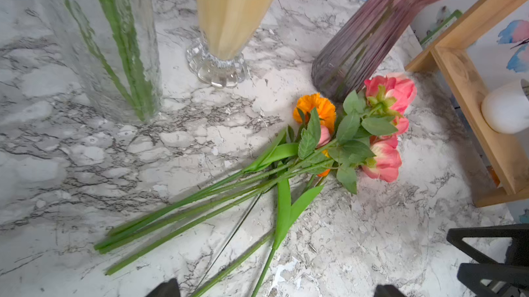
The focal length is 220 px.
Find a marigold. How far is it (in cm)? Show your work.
Pixel: (313, 101)
Endpoints: (297, 103), (336, 117)
Apparent size = √((336 - 297)² + (117 - 103)²) = 41 px
True size ≈ 6.7 cm
Distance from the camera = focal length · true size / apparent size = 220 · 6.7 / 41 = 36.0 cm
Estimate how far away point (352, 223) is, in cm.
35.6
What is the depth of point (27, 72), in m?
0.25
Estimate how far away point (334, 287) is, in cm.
30.8
